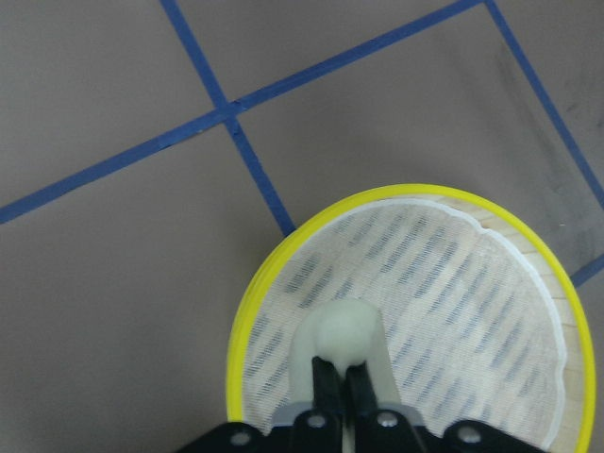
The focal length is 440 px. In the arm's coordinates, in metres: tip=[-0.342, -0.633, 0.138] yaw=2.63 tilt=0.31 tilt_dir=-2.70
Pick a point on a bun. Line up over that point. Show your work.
Bun: at (342, 332)
Spot straight below the gripper: (292, 347)
Error right in the image ≈ -0.002 m
Error up in the image ≈ 0.020 m
Image right, in the arm's axes = (cos(yaw), sin(yaw)) = (cos(2.63), sin(2.63)) = (-0.872, 0.490)
Image up, in the arm's axes = (-sin(yaw), cos(yaw)) = (-0.490, -0.872)
Move = error right × image right + error up × image up = -0.002 × (-0.872, 0.490) + 0.020 × (-0.490, -0.872) = (-0.008, -0.018) m
Goal = tip + move = (-0.342, -0.633) + (-0.008, -0.018) = (-0.350, -0.651) m
Length of the move = √((-0.008)² + (-0.018)²) = 0.01970 m
Lined up before the move (within 0.02 m)? 0.01970 < 0.02, so yes
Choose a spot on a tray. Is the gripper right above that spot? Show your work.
Tray: at (253, 293)
Spot straight below the gripper: (292, 347)
Error right in the image ≈ -0.027 m
Error up in the image ≈ 0.033 m
Image right, in the arm's axes = (cos(yaw), sin(yaw)) = (cos(2.63), sin(2.63)) = (-0.872, 0.490)
Image up, in the arm's axes = (-sin(yaw), cos(yaw)) = (-0.490, -0.872)
Move = error right × image right + error up × image up = -0.027 × (-0.872, 0.490) + 0.033 × (-0.490, -0.872) = (0.007, -0.042) m
Goal = tip + move = (-0.342, -0.633) + (0.007, -0.042) = (-0.335, -0.675) m
Length of the move = √(0.007² + (-0.042)²) = 0.043 m
Lined up (within 0.02 m)? 0.043 ≥ 0.02, so no
